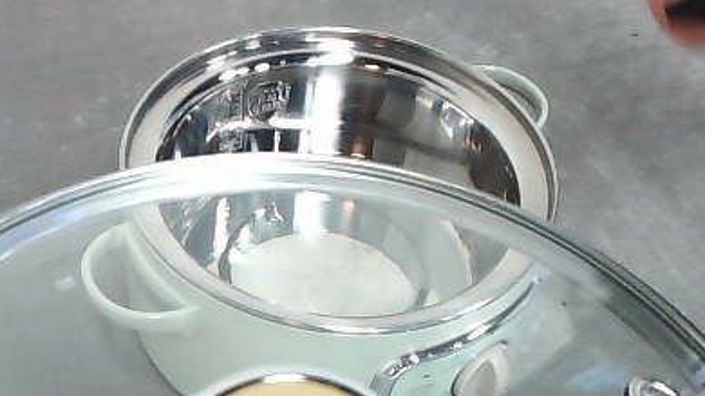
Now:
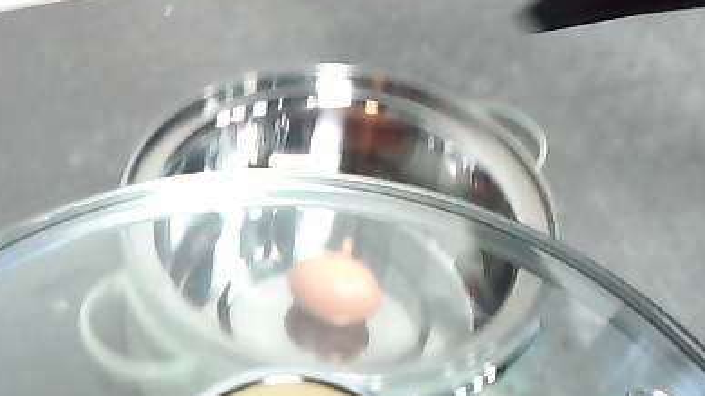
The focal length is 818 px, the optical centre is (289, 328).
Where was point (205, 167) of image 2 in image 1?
[206, 127]
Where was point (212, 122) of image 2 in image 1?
[213, 80]
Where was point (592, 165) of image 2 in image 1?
[594, 132]
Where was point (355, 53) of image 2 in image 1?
[358, 19]
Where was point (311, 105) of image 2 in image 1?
[313, 64]
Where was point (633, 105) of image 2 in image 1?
[636, 74]
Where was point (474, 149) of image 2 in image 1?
[474, 108]
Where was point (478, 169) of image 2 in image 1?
[479, 127]
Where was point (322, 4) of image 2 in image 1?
out of view
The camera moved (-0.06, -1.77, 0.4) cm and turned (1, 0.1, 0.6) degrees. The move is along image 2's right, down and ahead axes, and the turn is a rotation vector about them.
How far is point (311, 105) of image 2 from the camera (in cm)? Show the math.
Match in image 1: (313, 64)
Lens distortion: small
With the camera's turn undone = (313, 64) rotated by (-1, -0.1, -0.6) degrees = (309, 79)
Disparity in y = 79 − 105 = -26 px
Pixels from centre = 79 − 328 = -249 px
Depth = (focal length × move down − pixels from centre × move ahead) ÷ disparity = (818 × (-1.77) − (-249) × 0.4) ÷ (-26) = (-1447.86 − (-99.6)) ÷ (-26) = -1348.26 ÷ (-26) = 51.9 cm
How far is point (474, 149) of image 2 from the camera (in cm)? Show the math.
Match in image 1: (474, 108)
Lens distortion: small
With the camera's turn undone = (474, 108) rotated by (-1, -0.1, -0.6) degrees = (469, 121)
Disparity in y = 121 − 149 = -28 px
Pixels from centre = 121 − 328 = -207 px
Depth = (focal length × move down − pixels from centre × move ahead) ÷ disparity = (818 × (-1.77) − (-207) × 0.4) ÷ (-28) = (-1447.86 − (-82.8)) ÷ (-28) = -1365.06 ÷ (-28) = 48.8 cm
